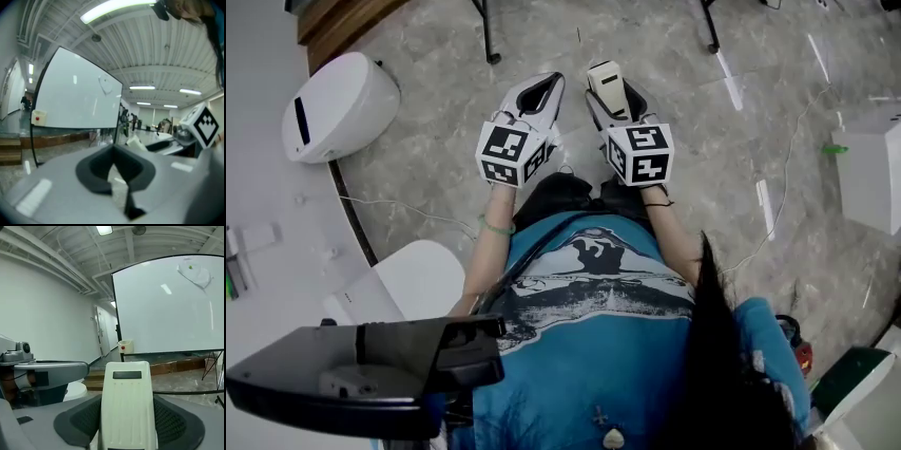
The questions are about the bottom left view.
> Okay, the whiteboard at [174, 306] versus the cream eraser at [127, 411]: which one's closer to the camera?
the cream eraser
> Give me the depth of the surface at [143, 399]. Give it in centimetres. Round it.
7 cm
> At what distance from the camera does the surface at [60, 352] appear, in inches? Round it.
72 in
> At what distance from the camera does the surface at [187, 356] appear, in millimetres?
1739 mm
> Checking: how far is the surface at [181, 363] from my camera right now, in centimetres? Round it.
163 cm
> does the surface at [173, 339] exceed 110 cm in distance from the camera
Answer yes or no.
no
